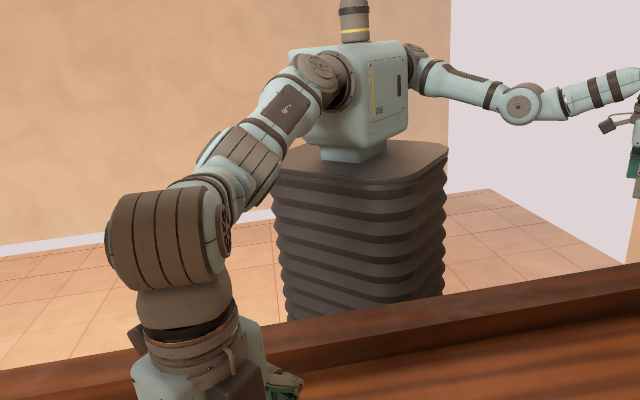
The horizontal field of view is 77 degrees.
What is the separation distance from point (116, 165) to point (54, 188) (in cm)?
55.6

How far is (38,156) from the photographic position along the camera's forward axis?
333.5 cm

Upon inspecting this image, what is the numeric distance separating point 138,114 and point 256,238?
4.680 ft

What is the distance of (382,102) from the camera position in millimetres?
850

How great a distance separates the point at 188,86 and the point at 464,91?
2.862 meters

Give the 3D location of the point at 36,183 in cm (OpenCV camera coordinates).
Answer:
(-238.4, -13.9, 340.4)

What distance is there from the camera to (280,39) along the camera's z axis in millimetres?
3319

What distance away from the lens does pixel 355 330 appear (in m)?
0.546

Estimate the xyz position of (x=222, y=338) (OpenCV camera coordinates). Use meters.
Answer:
(-0.064, 0.091, 0.267)

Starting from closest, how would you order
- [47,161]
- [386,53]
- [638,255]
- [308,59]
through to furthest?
[308,59] < [386,53] < [638,255] < [47,161]

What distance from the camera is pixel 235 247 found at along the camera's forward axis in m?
3.092

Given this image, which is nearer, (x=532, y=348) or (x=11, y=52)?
(x=532, y=348)

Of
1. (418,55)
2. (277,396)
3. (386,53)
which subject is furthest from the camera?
(418,55)

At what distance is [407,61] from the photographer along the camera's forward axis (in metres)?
0.926

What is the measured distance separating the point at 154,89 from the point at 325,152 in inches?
112.03

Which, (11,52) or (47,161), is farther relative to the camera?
(47,161)

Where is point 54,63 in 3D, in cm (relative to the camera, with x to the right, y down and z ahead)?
(-205.3, -105.6, 313.0)

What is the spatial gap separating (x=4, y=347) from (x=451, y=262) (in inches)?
103.15

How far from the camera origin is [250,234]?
329.2cm

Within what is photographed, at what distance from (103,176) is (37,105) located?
718mm

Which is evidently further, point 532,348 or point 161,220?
point 532,348

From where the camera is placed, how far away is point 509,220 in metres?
3.111

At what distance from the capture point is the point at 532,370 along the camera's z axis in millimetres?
506
